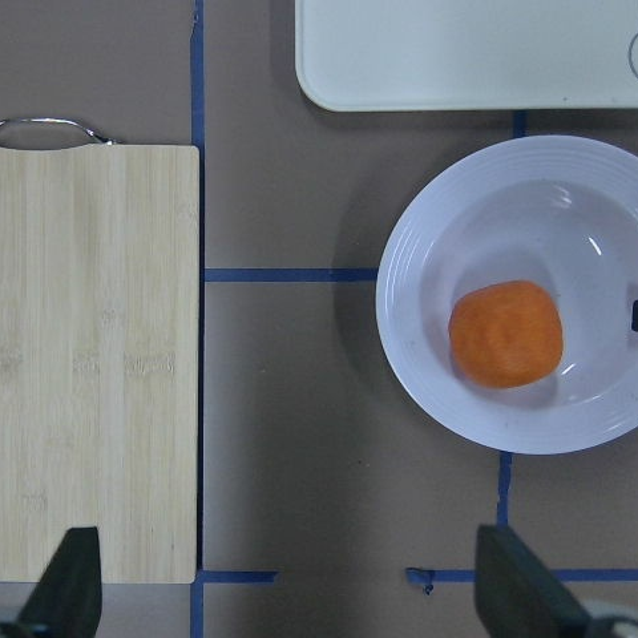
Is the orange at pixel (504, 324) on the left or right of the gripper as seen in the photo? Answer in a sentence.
I'm going with right.

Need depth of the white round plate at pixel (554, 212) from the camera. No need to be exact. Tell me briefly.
Depth: 45 centimetres.

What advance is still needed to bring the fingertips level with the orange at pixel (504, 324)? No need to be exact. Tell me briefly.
Around 27 centimetres to go.

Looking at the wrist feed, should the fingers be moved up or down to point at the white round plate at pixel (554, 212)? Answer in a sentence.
The answer is up.

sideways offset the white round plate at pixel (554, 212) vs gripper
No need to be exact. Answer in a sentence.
It's 22 centimetres to the right.

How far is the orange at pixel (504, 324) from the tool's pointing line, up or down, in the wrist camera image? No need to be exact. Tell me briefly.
Just 3 centimetres up.

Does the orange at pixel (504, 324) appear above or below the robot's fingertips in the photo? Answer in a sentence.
The orange at pixel (504, 324) appears above the robot's fingertips in the photo.

